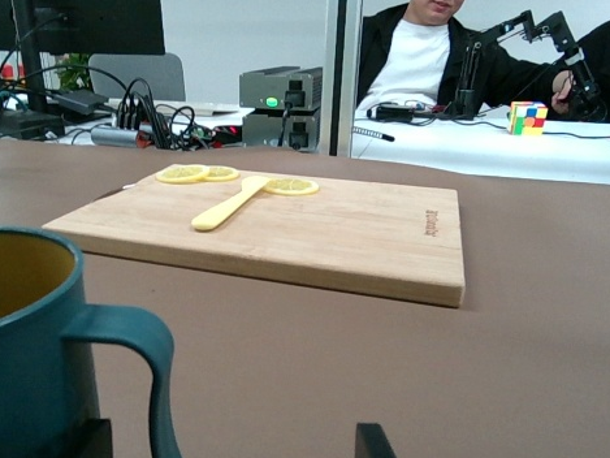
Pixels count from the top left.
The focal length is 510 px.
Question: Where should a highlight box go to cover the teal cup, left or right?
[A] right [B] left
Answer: [B] left

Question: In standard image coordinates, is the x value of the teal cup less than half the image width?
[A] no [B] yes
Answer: [B] yes

